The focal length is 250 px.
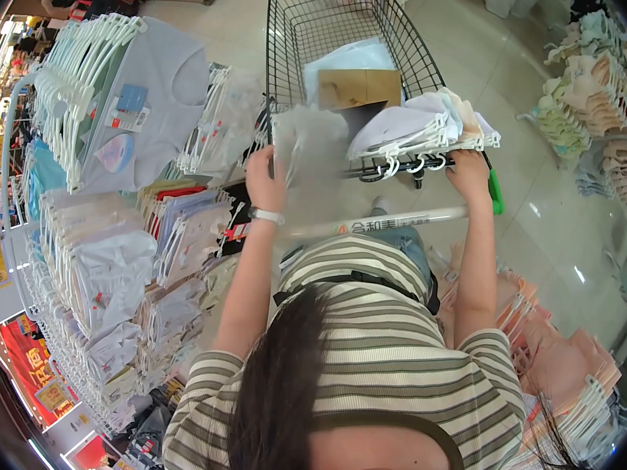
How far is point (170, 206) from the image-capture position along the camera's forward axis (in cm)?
61.9

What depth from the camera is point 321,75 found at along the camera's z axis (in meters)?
0.841

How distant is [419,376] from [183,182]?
83.2 cm

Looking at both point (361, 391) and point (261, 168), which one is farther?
point (261, 168)

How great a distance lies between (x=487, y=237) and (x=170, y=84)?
0.599 m

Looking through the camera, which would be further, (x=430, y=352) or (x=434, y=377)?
(x=430, y=352)

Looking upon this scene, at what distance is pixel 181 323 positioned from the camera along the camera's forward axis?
97.5cm

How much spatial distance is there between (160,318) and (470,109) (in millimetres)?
1158

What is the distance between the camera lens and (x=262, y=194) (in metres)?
0.433

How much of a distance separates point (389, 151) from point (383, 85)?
56.2 cm

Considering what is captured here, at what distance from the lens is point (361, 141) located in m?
0.561

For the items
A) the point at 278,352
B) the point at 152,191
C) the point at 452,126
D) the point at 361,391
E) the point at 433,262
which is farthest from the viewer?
the point at 433,262

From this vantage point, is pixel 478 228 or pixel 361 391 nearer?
pixel 361 391

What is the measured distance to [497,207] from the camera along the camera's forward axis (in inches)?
14.87

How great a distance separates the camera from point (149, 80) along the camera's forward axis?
0.833 ft

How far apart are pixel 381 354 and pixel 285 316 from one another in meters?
0.102

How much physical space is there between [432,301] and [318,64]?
94.3cm

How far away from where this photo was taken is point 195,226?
2.160 feet

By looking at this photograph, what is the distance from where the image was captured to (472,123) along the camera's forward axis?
356mm

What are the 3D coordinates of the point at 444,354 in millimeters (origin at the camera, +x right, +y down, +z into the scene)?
(134, 123, 204)

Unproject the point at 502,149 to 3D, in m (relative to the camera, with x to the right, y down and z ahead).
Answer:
(1.112, -0.489, 1.053)

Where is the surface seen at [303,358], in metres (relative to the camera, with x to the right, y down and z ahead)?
(-0.009, 0.109, 0.197)

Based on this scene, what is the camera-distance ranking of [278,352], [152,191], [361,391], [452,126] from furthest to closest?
[152,191]
[452,126]
[278,352]
[361,391]
